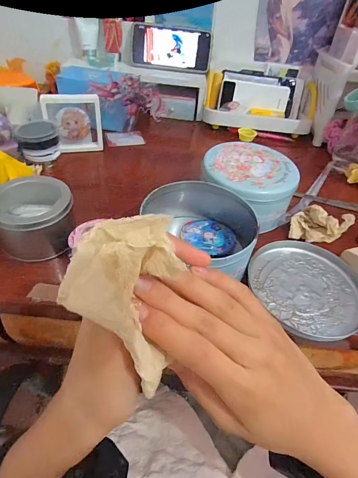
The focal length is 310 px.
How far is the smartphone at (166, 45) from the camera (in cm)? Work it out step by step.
Edge pixels: (131, 44), (209, 54)
Actual size across the view ≈ 16.3 cm
Size in the image = √((209 − 131)² + (54 − 44)²) = 79 px
Distance = focal length × actual size / size in the image = 310 × 16.3 / 79 = 64.0 cm
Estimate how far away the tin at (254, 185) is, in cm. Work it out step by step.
Edge pixels: (209, 149), (281, 219)
Actual size across the view ≈ 14.2 cm
Size in the image = √((281 − 209)² + (219 − 149)²) = 100 px
Distance = focal length × actual size / size in the image = 310 × 14.2 / 100 = 44.0 cm
